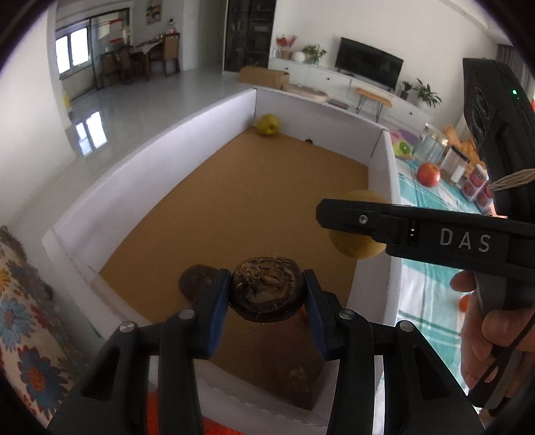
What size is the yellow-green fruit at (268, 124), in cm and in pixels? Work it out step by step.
Physical size ≈ 5.1 cm
Opposite edges: (255, 124), (280, 124)
Size in pixels = 280 − 255 = 25 px
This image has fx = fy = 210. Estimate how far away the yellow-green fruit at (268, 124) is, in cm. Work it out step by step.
Distance = focal length × physical size ÷ size in pixels = 210 × 5.1 ÷ 25 = 42.8 cm
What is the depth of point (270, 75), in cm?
219.0
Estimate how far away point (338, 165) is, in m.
0.389
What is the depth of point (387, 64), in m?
1.723
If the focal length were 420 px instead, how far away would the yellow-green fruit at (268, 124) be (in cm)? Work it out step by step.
Distance = focal length × physical size ÷ size in pixels = 420 × 5.1 ÷ 25 = 85.7 cm
